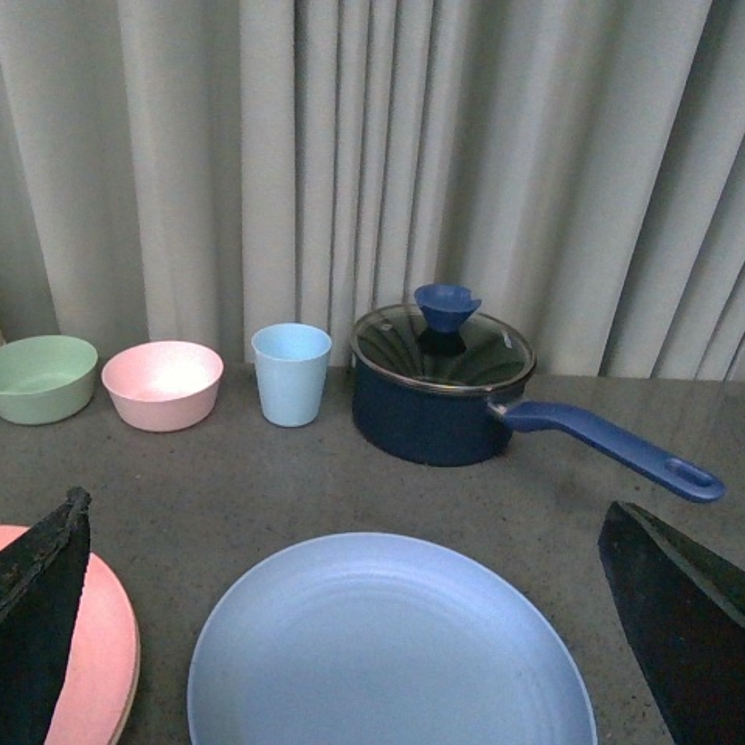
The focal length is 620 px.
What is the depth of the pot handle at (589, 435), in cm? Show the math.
True size ~ 16.2 cm
Edges: (509, 403), (724, 490)
Size in the image = sqrt((724 - 509)**2 + (490 - 403)**2) = 232 px
Distance from the camera = focal length * true size / size in the image = 620 * 16.2 / 232 = 43.3 cm
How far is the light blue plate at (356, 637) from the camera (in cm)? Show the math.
True size ~ 21.8 cm
Edges: (199, 638), (559, 638)
Size in the image = 559 - 199 = 360 px
Distance from the camera = focal length * true size / size in the image = 620 * 21.8 / 360 = 37.5 cm
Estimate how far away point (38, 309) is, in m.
0.724
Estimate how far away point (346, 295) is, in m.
0.661
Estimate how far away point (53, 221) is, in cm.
62.7
